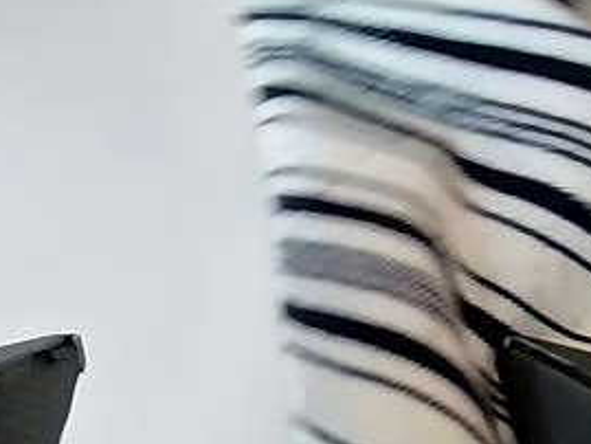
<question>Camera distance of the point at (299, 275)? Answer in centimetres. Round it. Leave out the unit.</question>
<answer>10</answer>
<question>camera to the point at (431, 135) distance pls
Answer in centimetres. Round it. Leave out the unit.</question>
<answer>12</answer>
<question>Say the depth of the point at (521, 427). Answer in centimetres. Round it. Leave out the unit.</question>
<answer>8</answer>
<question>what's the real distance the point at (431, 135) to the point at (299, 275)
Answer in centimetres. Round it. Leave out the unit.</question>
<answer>4</answer>
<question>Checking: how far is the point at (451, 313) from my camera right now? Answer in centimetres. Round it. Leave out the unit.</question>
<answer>9</answer>
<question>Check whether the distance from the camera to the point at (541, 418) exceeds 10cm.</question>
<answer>No</answer>
